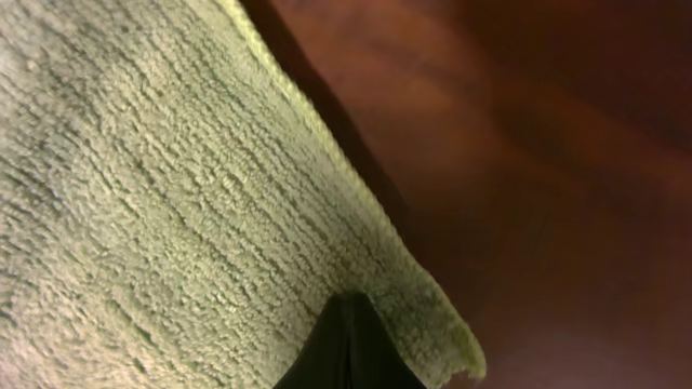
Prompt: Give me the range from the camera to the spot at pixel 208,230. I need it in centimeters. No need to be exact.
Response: About 9 cm

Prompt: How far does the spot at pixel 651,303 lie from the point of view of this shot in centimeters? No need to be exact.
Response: About 10 cm

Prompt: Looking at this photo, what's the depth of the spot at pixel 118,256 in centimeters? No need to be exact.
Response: About 9 cm

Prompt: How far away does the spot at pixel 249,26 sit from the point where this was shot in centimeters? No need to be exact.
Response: About 9 cm

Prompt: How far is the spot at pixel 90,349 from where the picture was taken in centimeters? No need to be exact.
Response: About 9 cm

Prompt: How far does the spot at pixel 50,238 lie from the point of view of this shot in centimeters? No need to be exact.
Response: About 9 cm

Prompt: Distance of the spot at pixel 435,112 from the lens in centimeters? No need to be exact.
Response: About 9 cm

